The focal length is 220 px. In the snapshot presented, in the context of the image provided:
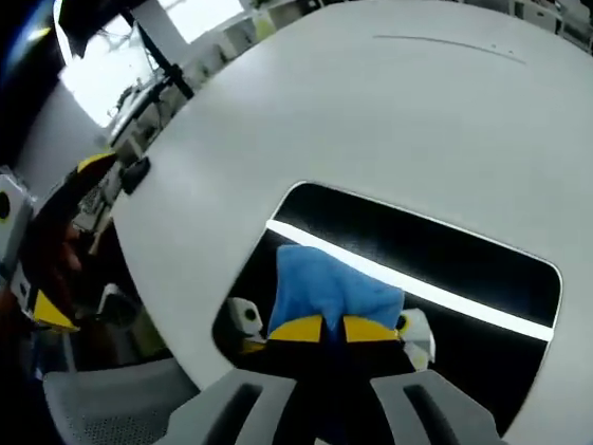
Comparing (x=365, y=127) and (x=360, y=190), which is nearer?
(x=360, y=190)

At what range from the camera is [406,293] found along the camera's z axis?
0.383ft

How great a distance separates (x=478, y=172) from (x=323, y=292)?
14.8cm

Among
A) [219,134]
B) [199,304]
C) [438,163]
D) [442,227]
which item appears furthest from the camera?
[219,134]

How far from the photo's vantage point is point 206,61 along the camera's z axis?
3227 millimetres

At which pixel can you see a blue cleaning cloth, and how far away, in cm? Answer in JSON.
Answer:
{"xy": [326, 286], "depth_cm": 11.2}

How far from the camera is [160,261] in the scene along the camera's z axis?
0.776ft

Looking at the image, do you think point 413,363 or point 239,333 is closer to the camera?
point 413,363

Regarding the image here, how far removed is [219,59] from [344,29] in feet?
14.206

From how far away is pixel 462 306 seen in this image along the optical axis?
0.319 ft

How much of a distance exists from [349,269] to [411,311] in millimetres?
47

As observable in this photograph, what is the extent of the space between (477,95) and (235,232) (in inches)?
11.79

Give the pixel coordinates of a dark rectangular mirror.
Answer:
[437,255]

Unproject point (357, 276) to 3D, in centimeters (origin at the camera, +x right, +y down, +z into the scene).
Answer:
(3.2, 2.9, 11.3)

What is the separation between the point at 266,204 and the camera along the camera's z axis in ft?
0.654

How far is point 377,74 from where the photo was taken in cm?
23.2

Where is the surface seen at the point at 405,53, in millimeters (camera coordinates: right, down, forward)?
(159, -263, 240)

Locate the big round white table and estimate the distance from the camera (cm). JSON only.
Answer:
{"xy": [415, 96], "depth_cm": 18.9}

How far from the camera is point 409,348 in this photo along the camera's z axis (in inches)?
3.99

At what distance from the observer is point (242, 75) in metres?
0.425
